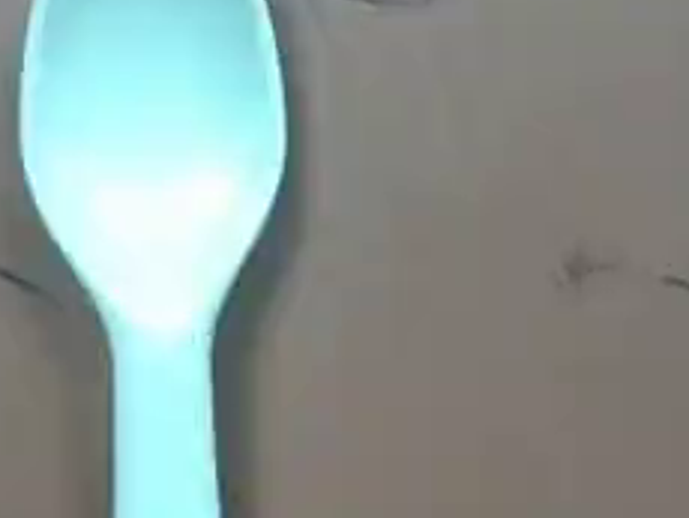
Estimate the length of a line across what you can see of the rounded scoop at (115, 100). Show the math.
Physical span ≈ 3.3 cm
Opposite edges: (22, 100), (283, 100)
Span in pixels = 283 - 22 = 261 px
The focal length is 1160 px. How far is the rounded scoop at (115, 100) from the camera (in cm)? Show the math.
Depth = focal length × physical span / span in pixels = 1160 × 3.3 / 261 = 14.7 cm
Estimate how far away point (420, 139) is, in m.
0.152
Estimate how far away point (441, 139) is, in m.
0.152
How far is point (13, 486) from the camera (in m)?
0.156
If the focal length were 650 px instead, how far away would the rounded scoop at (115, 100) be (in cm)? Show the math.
Depth = focal length × physical span / span in pixels = 650 × 3.3 / 261 = 8.2 cm
